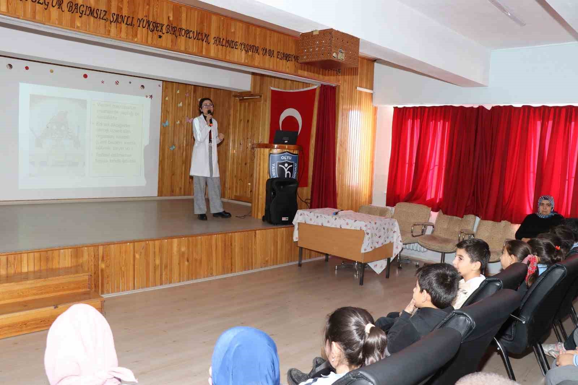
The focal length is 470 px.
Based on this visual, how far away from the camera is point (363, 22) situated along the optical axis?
4148 mm

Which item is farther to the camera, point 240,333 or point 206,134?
point 206,134

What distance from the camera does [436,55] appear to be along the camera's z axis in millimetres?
5215

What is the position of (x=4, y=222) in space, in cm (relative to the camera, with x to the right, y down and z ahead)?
(-333, 35, 553)

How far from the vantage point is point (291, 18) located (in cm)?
365

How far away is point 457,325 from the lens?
178 centimetres

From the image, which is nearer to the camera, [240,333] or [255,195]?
[240,333]

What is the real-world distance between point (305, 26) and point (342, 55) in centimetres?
38

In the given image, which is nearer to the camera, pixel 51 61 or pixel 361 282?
pixel 361 282

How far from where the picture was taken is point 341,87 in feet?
22.8

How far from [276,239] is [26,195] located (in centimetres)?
401

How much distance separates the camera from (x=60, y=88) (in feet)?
24.5

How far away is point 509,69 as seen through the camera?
6176 millimetres

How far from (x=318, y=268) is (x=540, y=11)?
3.84 metres

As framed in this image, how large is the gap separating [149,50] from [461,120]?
429 centimetres

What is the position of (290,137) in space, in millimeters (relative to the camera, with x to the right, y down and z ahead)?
(29, -790, 6832)

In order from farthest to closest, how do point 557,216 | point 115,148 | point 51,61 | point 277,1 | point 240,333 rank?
point 115,148
point 51,61
point 557,216
point 277,1
point 240,333

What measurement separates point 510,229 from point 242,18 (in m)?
4.37

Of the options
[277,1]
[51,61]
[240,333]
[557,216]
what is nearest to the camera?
[240,333]

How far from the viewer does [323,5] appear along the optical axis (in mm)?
3756

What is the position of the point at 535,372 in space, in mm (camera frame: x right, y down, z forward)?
(1823, 1332, 3496)

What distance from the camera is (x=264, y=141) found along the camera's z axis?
862 cm

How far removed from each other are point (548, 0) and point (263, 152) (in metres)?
4.04
